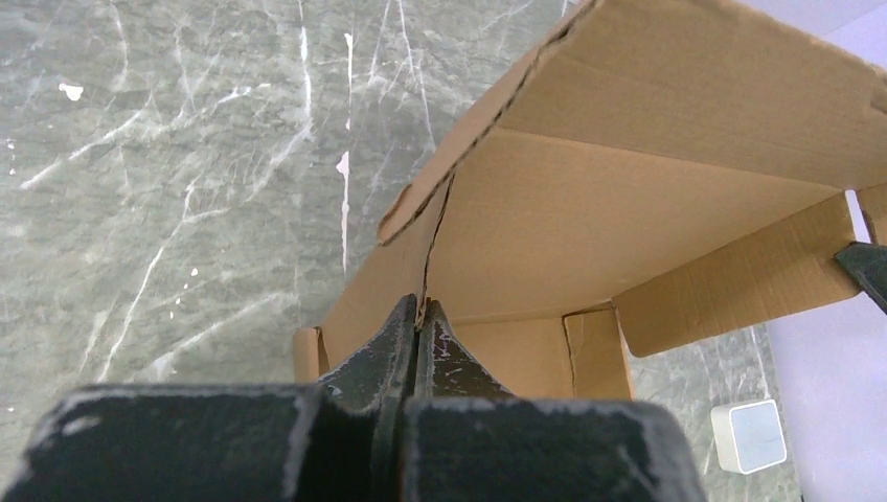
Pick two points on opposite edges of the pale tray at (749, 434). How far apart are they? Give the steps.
Physical size ≈ 7.4 cm
Opposite edges: (741, 403), (756, 471)
Size in pixels = √((756 - 741)² + (471 - 403)²) = 70 px
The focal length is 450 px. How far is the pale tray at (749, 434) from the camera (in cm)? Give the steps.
Distance = focal length · physical size / size in pixels = 450 · 7.4 / 70 = 47.6 cm
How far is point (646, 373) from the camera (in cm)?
47.9
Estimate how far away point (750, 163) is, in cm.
18.1
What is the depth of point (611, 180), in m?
0.173
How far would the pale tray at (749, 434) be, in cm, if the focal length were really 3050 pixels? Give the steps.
Distance = focal length · physical size / size in pixels = 3050 · 7.4 / 70 = 322.4 cm
